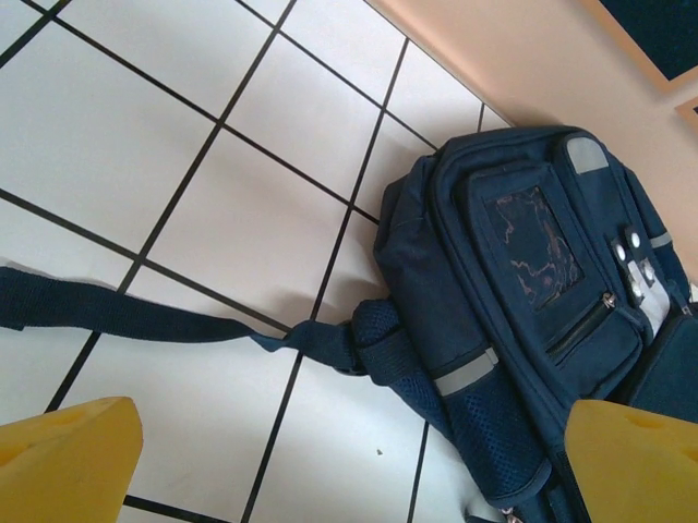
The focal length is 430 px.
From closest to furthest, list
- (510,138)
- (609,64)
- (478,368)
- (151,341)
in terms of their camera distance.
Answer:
(151,341) → (478,368) → (510,138) → (609,64)

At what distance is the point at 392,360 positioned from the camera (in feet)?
0.79

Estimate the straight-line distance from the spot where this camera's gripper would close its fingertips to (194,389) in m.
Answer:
0.14

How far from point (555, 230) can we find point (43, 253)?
1.061 ft

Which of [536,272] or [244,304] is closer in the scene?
[244,304]

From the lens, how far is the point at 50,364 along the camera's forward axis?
0.18 m

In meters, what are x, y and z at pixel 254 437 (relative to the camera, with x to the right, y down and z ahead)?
(-0.048, 0.089, 0.221)

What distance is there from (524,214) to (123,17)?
0.937ft

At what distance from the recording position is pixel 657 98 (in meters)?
0.42

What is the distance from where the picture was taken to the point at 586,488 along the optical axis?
91mm

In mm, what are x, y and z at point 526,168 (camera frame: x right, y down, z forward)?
(136, -73, 326)

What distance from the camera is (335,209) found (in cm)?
29.2

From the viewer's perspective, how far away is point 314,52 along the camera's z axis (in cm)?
32.6

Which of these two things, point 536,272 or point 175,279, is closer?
point 175,279

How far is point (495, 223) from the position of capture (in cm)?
28.5

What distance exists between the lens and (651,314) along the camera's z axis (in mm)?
365

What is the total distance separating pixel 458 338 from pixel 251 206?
5.71 inches

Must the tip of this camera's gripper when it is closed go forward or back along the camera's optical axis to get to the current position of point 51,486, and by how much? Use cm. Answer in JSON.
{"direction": "back", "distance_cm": 2.6}

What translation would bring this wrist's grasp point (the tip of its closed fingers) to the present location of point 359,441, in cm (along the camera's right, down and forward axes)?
(0.6, 7.0, 15.8)

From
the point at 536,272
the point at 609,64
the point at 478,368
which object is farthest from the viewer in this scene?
the point at 609,64

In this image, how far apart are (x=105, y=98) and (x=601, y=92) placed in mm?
437

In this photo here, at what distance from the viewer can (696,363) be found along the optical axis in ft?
1.18

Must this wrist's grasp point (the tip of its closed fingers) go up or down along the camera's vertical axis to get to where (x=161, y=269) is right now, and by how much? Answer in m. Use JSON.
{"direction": "up", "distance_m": 0.031}

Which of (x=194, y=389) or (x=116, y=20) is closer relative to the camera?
(x=194, y=389)

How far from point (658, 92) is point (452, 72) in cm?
19.9

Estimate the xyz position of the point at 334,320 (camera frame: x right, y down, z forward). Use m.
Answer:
(-0.008, 0.035, 0.267)

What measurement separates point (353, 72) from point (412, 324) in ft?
0.69
